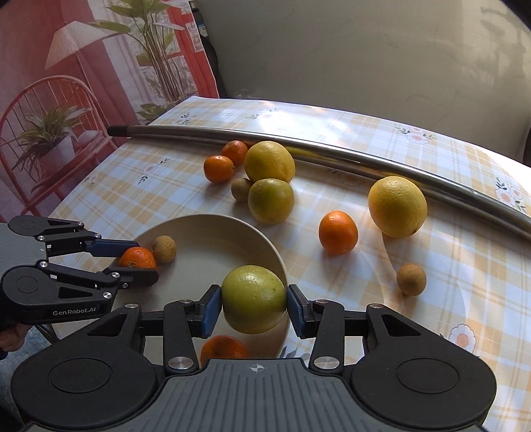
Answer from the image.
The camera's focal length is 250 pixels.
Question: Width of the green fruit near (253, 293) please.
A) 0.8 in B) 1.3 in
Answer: B

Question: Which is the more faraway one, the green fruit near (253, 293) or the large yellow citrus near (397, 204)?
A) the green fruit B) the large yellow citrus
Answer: B

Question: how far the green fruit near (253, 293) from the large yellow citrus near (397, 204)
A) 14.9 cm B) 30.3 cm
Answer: A

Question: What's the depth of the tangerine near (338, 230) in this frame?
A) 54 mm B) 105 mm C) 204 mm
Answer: C

